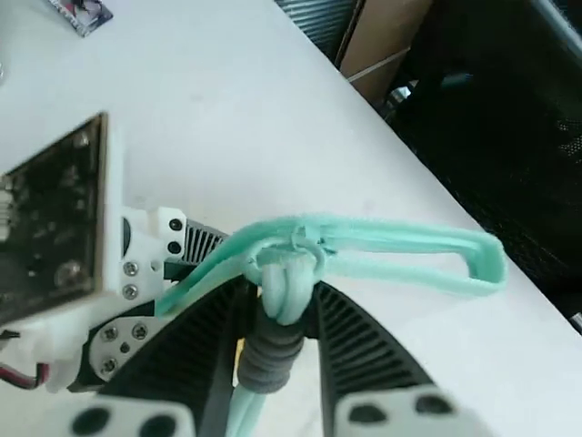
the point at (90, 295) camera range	86 mm
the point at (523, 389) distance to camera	409 mm
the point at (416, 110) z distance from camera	687 mm
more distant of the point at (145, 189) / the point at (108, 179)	The point at (145, 189)
